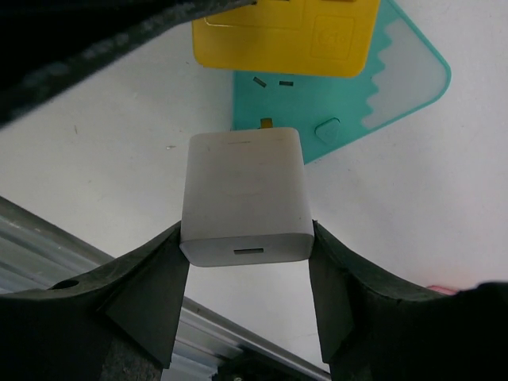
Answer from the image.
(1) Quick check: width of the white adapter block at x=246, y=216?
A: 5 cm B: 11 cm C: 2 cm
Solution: A
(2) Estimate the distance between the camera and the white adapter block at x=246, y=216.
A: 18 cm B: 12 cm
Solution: B
